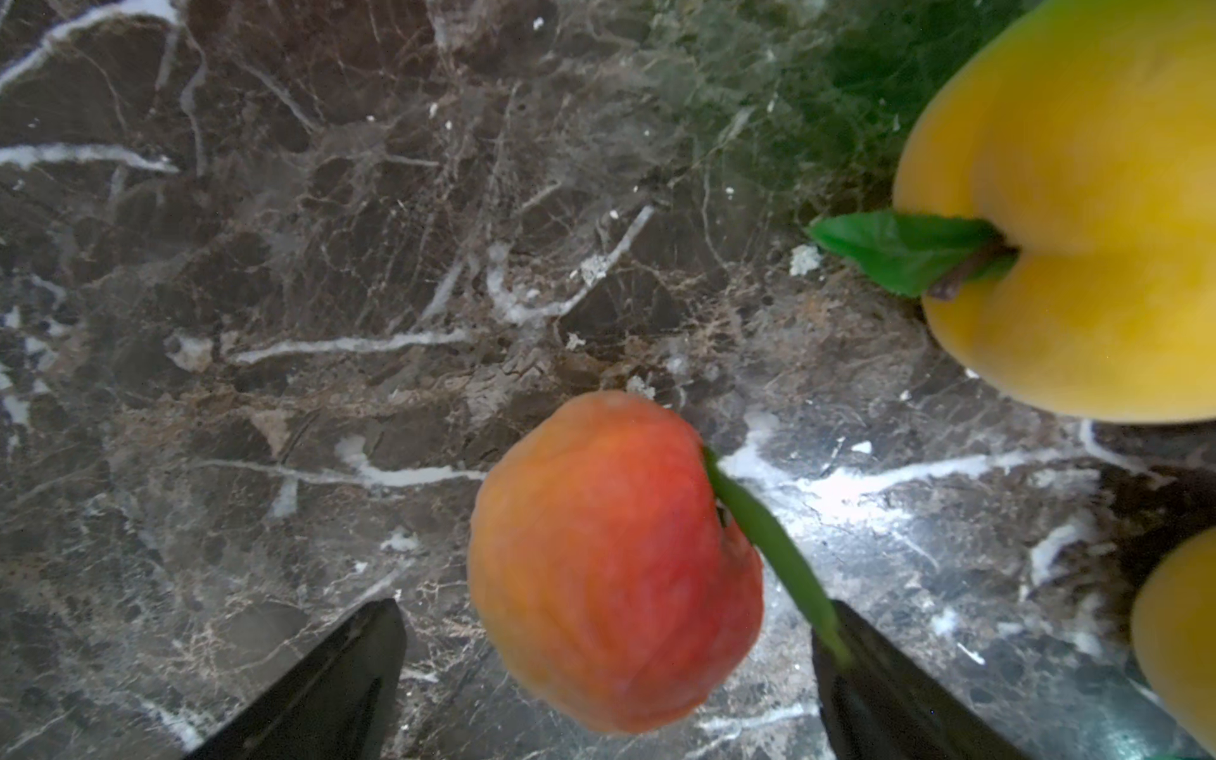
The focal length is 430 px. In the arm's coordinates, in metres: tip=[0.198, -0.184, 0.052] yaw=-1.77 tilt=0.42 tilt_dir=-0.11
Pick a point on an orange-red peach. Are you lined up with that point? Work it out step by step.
Orange-red peach: pixel (612, 559)
Going straight down, the gripper lands at: (604, 618)
Offset right in the picture ≈ 0.002 m
Offset up in the picture ≈ 0.021 m
Picture right, in the arm's axes = (cos(yaw), sin(yaw)) = (cos(-1.77), sin(-1.77)) = (-0.198, -0.980)
Picture up, in the arm's axes = (-sin(yaw), cos(yaw)) = (0.980, -0.198)
Move = offset right × picture right + offset up × picture up = 0.002 × (-0.198, -0.980) + 0.021 × (0.980, -0.198) = (0.020, -0.006) m
Goal = tip + move = (0.198, -0.184) + (0.020, -0.006) = (0.218, -0.190) m
Length of the move = √(0.020² + (-0.006)²) = 0.021 m
Lined up (within 0.02 m)? 0.021 ≥ 0.02, so no
